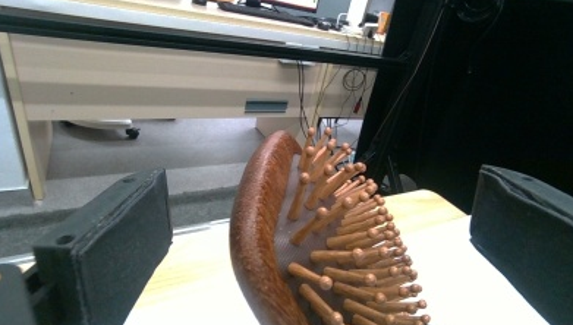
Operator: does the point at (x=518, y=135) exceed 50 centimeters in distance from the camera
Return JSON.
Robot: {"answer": true}
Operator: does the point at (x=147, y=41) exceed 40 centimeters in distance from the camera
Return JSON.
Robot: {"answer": true}
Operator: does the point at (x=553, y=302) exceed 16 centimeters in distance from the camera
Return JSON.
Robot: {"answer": false}
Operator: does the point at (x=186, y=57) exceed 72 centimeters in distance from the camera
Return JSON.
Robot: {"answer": true}
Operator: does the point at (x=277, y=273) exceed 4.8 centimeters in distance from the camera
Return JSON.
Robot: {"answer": true}
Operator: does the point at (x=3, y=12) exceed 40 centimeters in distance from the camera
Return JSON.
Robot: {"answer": true}
